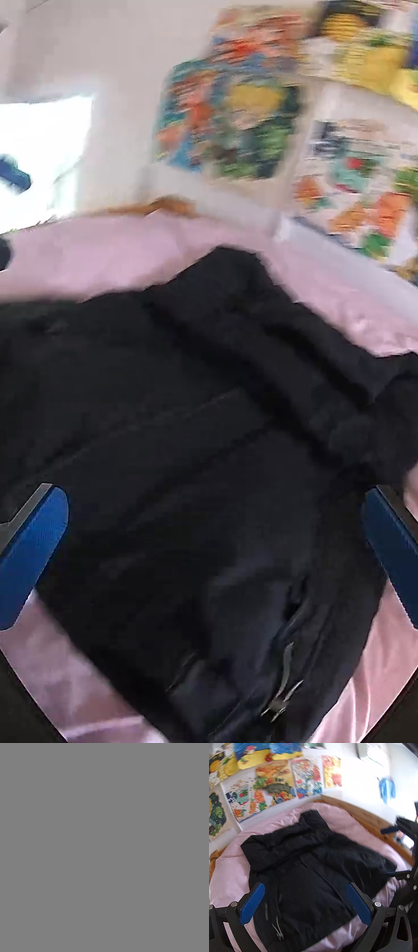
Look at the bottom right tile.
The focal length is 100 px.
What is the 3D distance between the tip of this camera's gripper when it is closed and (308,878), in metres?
0.146

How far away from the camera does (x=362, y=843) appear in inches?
17.51

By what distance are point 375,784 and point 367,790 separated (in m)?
0.285

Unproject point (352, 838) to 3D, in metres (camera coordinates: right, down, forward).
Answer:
(0.203, -0.050, 0.486)

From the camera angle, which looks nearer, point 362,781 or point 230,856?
point 230,856

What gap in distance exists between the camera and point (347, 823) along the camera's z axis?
55.1 centimetres

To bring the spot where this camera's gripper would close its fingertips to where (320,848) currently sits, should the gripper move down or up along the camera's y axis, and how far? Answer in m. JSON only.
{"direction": "up", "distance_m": 0.039}

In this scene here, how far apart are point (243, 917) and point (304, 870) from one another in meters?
0.262

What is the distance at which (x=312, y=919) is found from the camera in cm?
16.6

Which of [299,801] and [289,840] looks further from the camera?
[299,801]

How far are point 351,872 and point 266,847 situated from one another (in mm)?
410

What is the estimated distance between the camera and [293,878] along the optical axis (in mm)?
279

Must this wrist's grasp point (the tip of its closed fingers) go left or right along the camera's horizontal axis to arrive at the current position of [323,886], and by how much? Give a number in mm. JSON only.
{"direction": "right", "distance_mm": 36}

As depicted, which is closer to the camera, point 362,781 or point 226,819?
point 226,819

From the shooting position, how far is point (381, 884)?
23.2 cm

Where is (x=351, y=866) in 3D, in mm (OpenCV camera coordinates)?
(118, 59, 290)

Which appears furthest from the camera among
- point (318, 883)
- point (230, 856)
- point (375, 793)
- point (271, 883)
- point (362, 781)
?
point (375, 793)

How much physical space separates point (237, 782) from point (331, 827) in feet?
2.374

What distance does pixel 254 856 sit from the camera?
416mm

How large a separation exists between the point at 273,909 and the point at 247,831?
585 mm

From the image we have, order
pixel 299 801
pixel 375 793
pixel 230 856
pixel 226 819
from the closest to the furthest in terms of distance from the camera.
pixel 230 856 < pixel 226 819 < pixel 299 801 < pixel 375 793

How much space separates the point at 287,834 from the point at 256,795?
441mm

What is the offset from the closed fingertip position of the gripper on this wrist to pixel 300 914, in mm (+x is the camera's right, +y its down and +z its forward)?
(-16, 98, 45)

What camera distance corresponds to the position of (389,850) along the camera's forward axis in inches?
14.72

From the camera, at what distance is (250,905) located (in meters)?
0.062

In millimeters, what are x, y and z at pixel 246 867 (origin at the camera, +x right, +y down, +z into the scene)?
(-312, 89, 380)

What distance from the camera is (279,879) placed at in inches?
11.69
